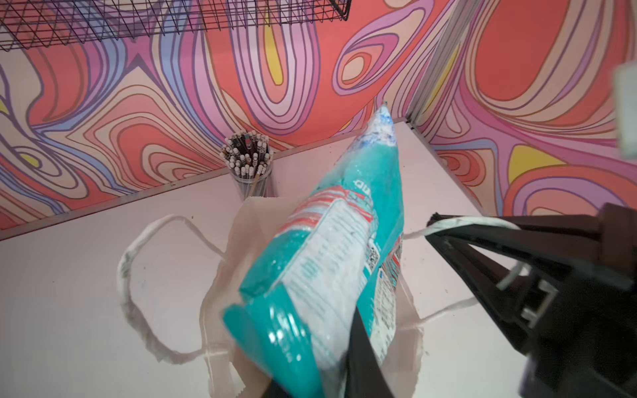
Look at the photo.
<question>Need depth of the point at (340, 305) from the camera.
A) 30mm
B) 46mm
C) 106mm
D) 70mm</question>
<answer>D)</answer>
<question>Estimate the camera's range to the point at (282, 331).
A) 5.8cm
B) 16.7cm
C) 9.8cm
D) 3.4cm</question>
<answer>A)</answer>
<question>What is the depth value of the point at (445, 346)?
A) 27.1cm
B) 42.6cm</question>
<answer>B)</answer>
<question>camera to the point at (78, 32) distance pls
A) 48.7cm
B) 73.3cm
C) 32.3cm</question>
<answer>C)</answer>
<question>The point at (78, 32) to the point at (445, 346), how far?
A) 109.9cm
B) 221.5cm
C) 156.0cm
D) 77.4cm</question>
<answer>D)</answer>
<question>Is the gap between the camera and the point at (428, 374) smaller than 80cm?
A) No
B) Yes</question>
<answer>B)</answer>
